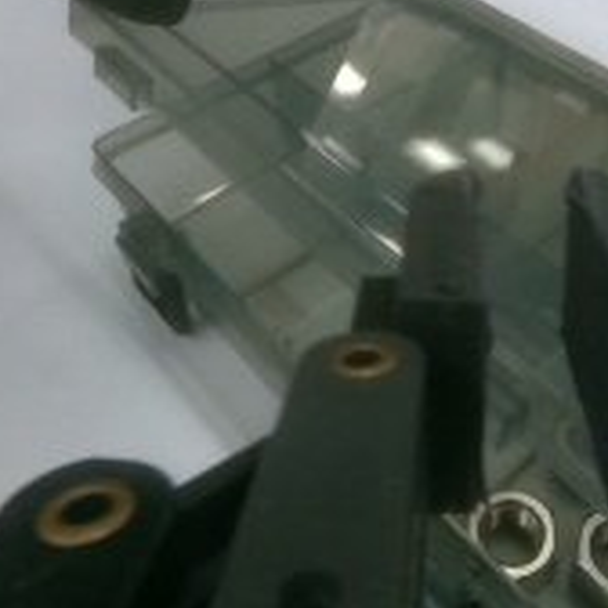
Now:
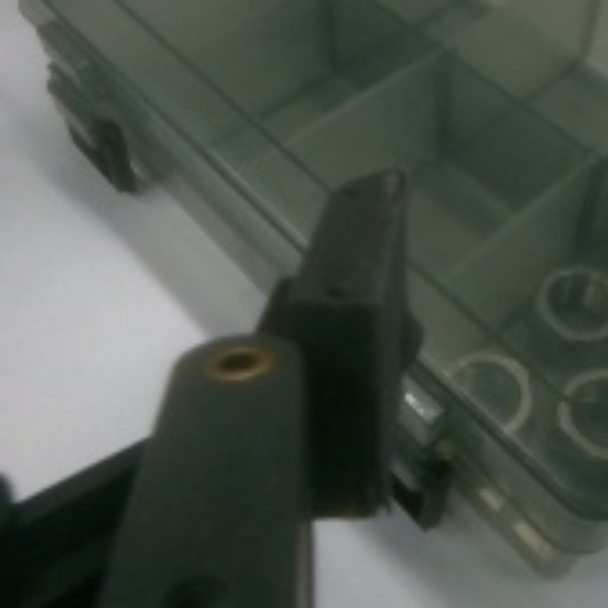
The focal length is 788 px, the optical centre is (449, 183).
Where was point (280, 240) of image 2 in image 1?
hidden
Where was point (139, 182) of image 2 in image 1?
[194, 324]
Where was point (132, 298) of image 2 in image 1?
[187, 436]
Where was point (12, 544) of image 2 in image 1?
on the gripper
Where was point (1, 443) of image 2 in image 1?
hidden
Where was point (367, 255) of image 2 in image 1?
on the gripper
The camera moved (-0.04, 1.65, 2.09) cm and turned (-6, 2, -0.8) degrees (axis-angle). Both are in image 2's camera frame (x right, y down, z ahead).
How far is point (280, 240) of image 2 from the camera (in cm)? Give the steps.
Same point in image 1: hidden, so can't triangulate
Estimated depth ≈ 15.3 cm
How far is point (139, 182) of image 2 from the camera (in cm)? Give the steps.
Same point in image 1: (194, 324)
Lens distortion: small
Without the rotation = (194, 324) rotated by (6, -2, 0.8) degrees = (165, 238)
Shift in y = 238 − 182 = 56 px
Pixels from centre = 238 − 183 = 55 px
Depth = (focal length × move down − pixels from centre × move ahead) ÷ shift = (788 × 1.65 − 55 × 2.09) ÷ 56 = (1300.2 − 114.95) ÷ 56 = 1185.25 ÷ 56 = 21.2 cm
